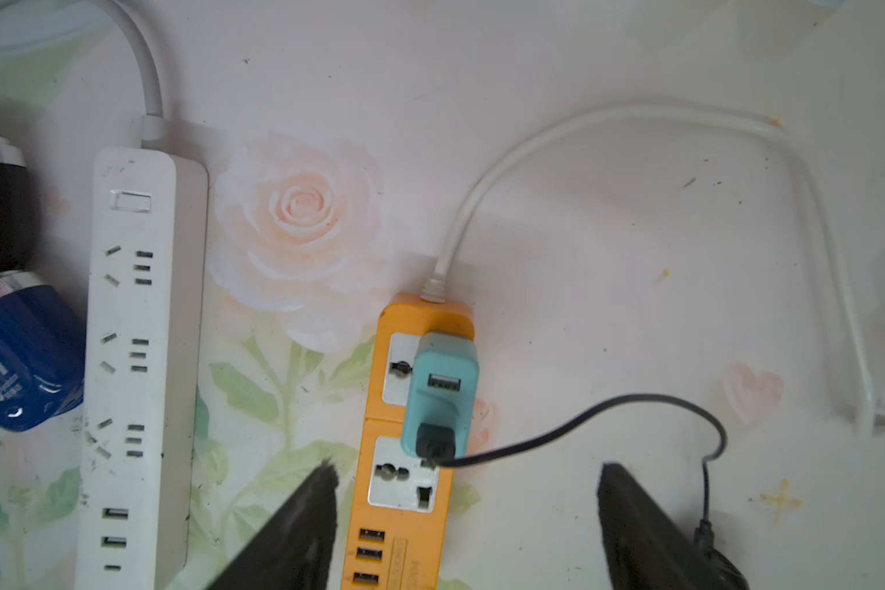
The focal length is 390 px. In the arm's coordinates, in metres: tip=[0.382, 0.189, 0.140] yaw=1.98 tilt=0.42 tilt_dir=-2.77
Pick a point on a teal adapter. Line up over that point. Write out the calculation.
Teal adapter: at (442, 390)
Going straight down, the gripper lands at: (467, 393)
Offset right in the picture: about -0.010 m
Offset up in the picture: about 0.002 m
Picture right, in the arm's axes = (cos(yaw), sin(yaw)) = (cos(1.98), sin(1.98)) = (-0.398, 0.917)
Picture up, in the arm's axes = (-sin(yaw), cos(yaw)) = (-0.917, -0.398)
Move = offset right * picture right + offset up * picture up = -0.010 * (-0.398, 0.917) + 0.002 * (-0.917, -0.398) = (0.002, -0.010) m
Target = tip + move = (0.382, 0.189) + (0.002, -0.010) = (0.384, 0.179) m
Length of the move = sqrt(0.002^2 + (-0.010)^2) = 0.010 m
Lined up before the move (within 0.02 m)? 0.010 < 0.02, so yes
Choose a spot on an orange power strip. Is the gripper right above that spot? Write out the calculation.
Orange power strip: at (371, 427)
Going straight down, the gripper lands at: (467, 393)
Offset right in the picture: about -0.048 m
Offset up in the picture: about -0.032 m
Picture right, in the arm's axes = (cos(yaw), sin(yaw)) = (cos(1.98), sin(1.98)) = (-0.398, 0.917)
Picture up, in the arm's axes = (-sin(yaw), cos(yaw)) = (-0.917, -0.398)
Move = offset right * picture right + offset up * picture up = -0.048 * (-0.398, 0.917) + (-0.032) * (-0.917, -0.398) = (0.048, -0.031) m
Target = tip + move = (0.382, 0.189) + (0.048, -0.031) = (0.430, 0.158) m
Length of the move = sqrt(0.048^2 + (-0.031)^2) = 0.057 m
Lined up (within 0.02 m)? 0.057 >= 0.02, so no
